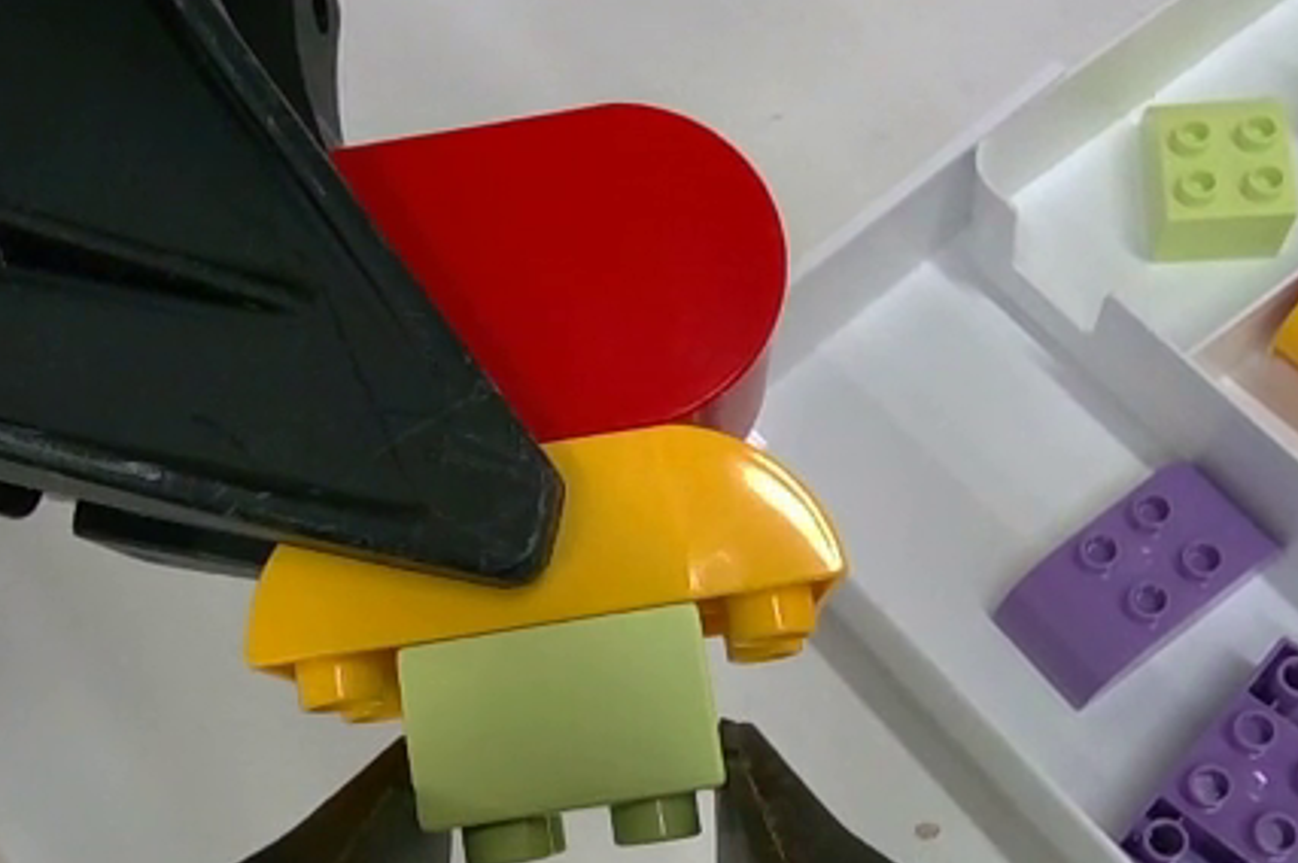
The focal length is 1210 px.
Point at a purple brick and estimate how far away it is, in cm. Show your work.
Position in the image: (1156, 560)
Endpoints: (1032, 661), (1229, 500)
Size in pixels = sqrt((1229 - 1032)^2 + (661 - 500)^2) = 254 px
True size: about 6.0 cm
Distance = focal length * true size / size in pixels = 1210 * 6.0 / 254 = 28.6 cm
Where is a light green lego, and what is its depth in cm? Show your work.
Position in the image: (1217, 162)
Endpoints: (1214, 101), (1225, 256)
Size in pixels = sqrt((1225 - 1214)^2 + (256 - 101)^2) = 155 px
True size: about 4.2 cm
Distance = focal length * true size / size in pixels = 1210 * 4.2 / 155 = 32.8 cm
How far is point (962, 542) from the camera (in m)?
0.313
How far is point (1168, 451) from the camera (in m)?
0.306
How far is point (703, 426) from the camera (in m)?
0.134
